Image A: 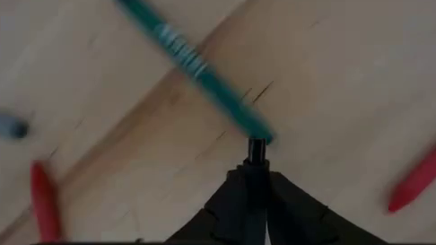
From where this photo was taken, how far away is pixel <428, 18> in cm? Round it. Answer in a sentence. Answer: I'd estimate 11 cm.
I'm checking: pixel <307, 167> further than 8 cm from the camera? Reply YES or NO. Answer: YES
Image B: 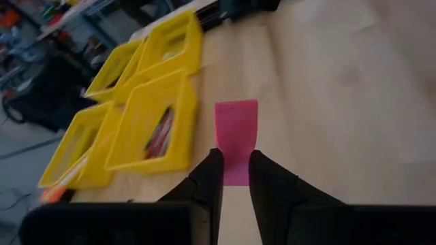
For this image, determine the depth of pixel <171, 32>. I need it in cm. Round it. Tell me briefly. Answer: Roughly 49 cm from the viewpoint.
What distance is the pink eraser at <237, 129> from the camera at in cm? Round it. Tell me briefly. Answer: 10 cm or so.
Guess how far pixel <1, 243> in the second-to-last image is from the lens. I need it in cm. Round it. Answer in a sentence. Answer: It's roughly 14 cm from the lens.
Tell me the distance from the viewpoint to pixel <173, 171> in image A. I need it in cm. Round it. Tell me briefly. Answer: Approximately 13 cm.
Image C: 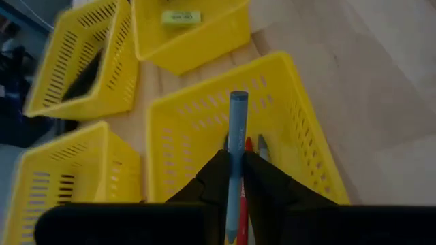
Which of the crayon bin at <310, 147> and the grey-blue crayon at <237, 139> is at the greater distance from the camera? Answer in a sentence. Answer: The crayon bin is farther.
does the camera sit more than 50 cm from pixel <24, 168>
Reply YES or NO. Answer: NO
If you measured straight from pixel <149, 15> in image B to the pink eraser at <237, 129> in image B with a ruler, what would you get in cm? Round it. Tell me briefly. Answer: Looks like 286 cm.
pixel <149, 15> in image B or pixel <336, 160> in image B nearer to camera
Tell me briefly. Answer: Pixel <336, 160> in image B, it seems.
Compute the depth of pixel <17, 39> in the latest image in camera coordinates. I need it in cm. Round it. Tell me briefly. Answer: 235 cm from the camera.
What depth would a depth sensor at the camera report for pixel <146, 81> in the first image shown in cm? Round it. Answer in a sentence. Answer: That's 12 cm.
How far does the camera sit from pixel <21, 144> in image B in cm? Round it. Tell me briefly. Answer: Roughly 279 cm from the viewpoint.
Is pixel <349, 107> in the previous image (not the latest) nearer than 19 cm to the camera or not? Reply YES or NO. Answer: NO
